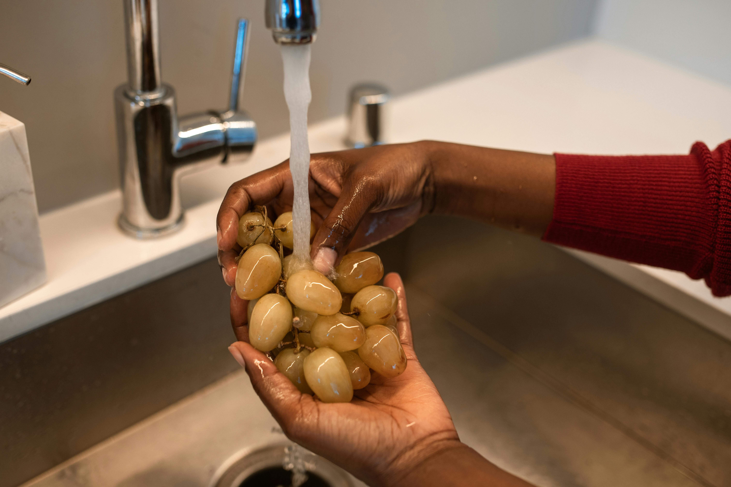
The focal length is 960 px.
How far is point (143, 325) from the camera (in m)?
0.59
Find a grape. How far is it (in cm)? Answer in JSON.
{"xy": [328, 376], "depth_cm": 45.5}
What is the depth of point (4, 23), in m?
0.55
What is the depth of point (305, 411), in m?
0.45
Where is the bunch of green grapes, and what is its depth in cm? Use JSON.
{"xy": [316, 312], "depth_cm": 46.9}
